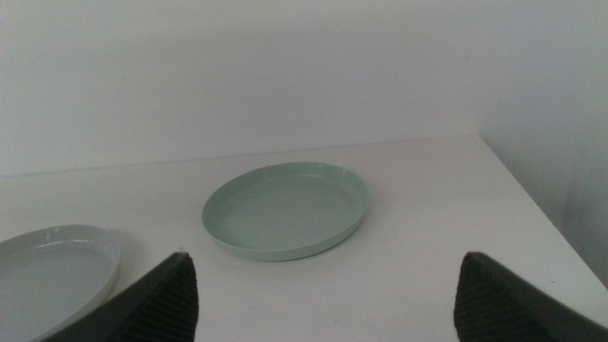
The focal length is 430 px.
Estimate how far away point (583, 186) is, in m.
0.614
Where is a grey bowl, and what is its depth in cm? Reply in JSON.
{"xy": [47, 266], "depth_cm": 44.4}
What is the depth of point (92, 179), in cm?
63.4
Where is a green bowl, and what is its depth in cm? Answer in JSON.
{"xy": [286, 209], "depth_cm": 48.9}
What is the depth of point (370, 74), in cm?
58.7
